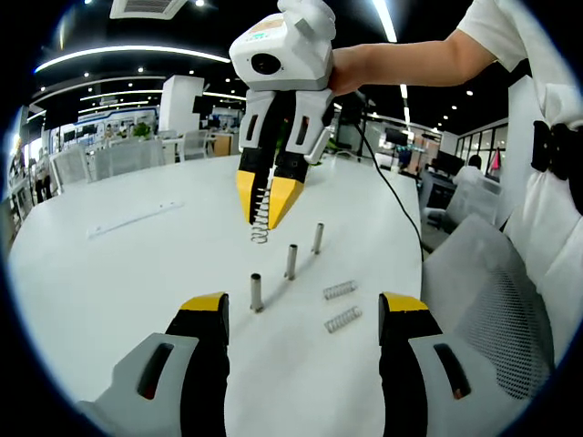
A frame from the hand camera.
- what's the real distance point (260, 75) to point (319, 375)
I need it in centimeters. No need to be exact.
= 28
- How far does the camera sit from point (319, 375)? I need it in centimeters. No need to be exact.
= 14
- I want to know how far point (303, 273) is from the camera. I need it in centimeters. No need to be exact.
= 30
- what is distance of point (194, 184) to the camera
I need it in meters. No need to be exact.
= 0.62
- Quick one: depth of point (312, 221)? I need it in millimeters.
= 472
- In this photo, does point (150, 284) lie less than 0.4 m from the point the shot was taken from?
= yes
